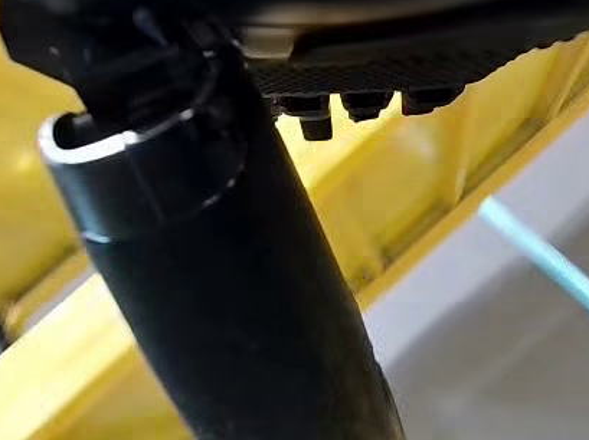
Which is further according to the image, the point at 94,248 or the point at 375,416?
the point at 375,416

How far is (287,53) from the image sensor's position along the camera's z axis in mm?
69

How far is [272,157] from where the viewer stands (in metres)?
0.068

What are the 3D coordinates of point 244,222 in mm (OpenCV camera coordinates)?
(-8, 0, 66)

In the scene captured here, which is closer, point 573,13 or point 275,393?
point 573,13

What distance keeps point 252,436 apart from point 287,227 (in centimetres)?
4.1

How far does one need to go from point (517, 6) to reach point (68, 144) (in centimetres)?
6.6

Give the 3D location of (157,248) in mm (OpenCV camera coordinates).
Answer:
(-20, 4, 64)

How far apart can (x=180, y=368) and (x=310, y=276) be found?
0.087 ft

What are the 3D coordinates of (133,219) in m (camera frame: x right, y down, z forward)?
(-0.023, 0.000, 0.063)

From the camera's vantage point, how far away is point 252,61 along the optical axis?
0.070 m

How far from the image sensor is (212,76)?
0.061 meters

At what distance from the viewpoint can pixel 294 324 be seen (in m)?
0.075

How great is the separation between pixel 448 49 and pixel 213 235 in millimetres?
46

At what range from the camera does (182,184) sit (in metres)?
0.061

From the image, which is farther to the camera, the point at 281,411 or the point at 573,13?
the point at 281,411

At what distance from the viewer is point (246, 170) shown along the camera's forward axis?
6.5 centimetres

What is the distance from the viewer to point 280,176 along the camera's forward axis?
0.069 metres

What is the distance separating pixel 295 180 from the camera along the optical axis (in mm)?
74

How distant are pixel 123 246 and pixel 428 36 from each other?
55 mm
